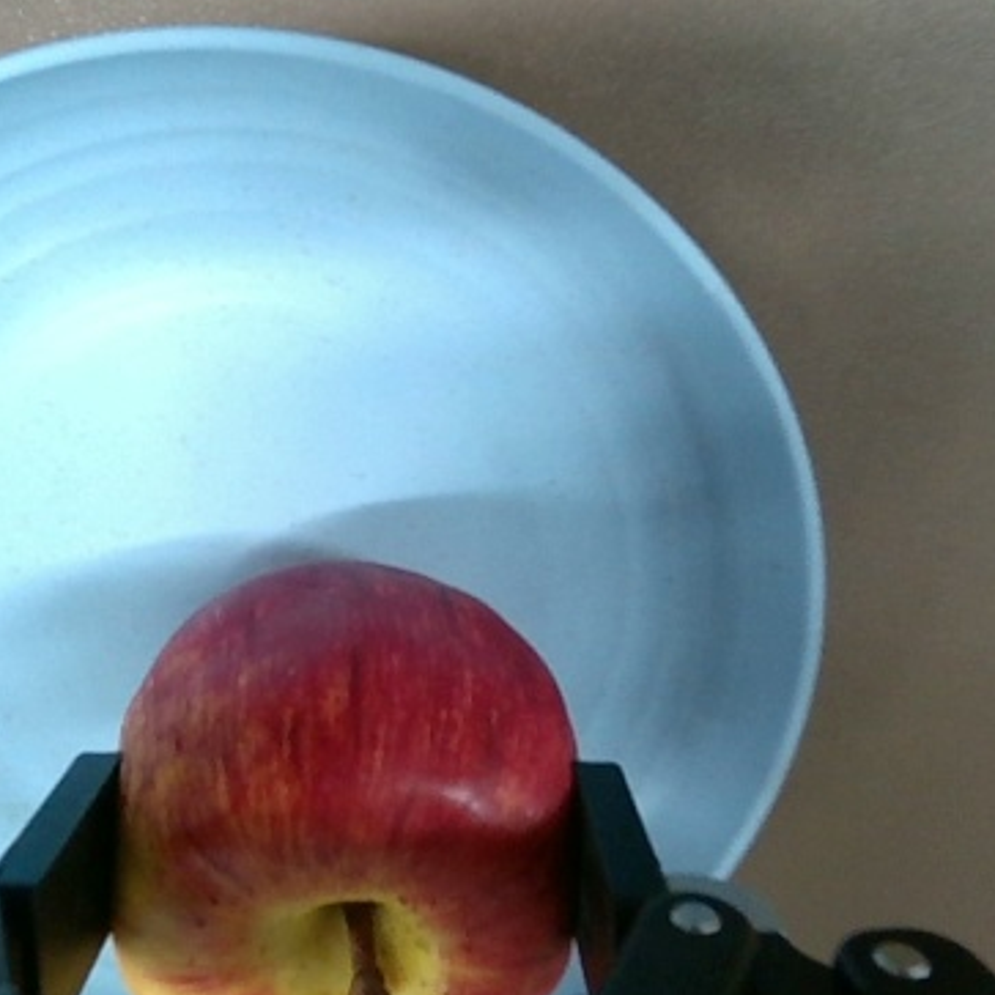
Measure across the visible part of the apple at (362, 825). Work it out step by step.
Real size ≈ 5.8 cm
Opposite edges: (120, 822), (567, 829)
Size in the image = sqrt((567 - 120)^2 + (829 - 822)^2) = 447 px
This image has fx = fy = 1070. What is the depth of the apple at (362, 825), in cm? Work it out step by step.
Depth = focal length * real size / size in the image = 1070 * 5.8 / 447 = 13.9 cm
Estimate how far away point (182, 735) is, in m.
0.135
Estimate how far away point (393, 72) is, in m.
0.149
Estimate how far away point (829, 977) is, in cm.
11.0
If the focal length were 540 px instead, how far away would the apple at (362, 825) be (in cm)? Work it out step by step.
Depth = focal length * real size / size in the image = 540 * 5.8 / 447 = 7.0 cm
